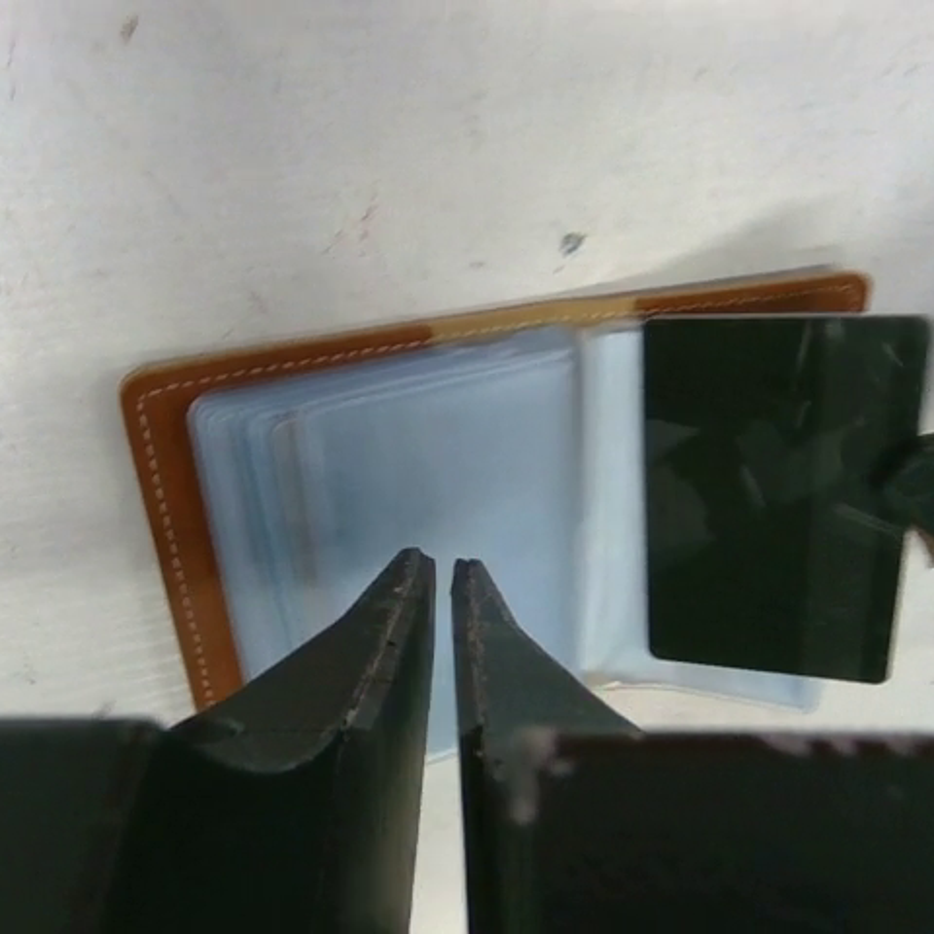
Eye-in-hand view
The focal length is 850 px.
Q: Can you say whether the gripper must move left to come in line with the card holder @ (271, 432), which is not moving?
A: yes
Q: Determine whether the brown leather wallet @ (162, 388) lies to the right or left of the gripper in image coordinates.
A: left
